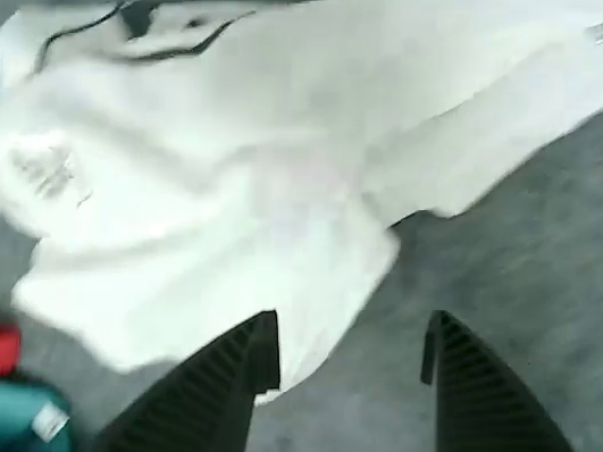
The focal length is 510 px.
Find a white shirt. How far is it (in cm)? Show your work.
Position in the image: (231, 158)
Opposite edges: (303, 2), (329, 352)
Size in pixels = sqrt((329 - 303)^2 + (352 - 2)^2) = 351 px
Actual size: about 16.8 cm
Depth = focal length * actual size / size in pixels = 510 * 16.8 / 351 = 24.4 cm
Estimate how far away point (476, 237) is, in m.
0.241
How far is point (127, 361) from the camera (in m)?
0.260
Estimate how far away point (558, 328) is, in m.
0.241
